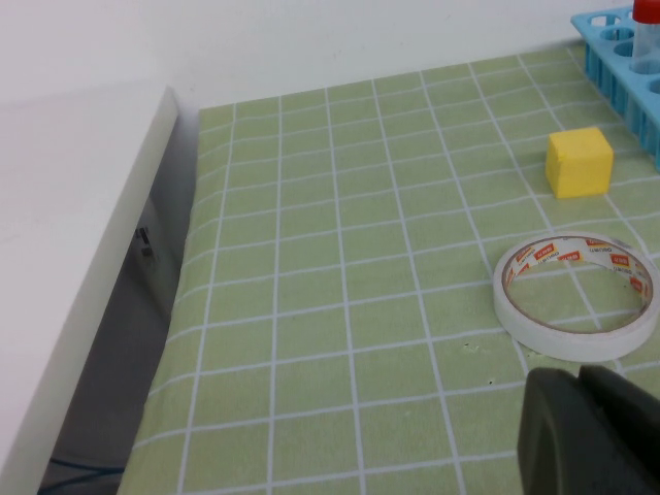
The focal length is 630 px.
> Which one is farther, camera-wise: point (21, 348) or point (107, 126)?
point (107, 126)
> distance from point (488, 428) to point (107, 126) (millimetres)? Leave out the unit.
483
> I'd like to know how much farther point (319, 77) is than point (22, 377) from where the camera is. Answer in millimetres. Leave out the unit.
335
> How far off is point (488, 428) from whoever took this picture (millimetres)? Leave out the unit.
345
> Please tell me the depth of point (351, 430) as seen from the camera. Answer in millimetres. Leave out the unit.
359
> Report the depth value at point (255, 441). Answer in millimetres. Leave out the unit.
365
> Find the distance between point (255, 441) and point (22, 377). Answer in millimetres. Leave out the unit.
144
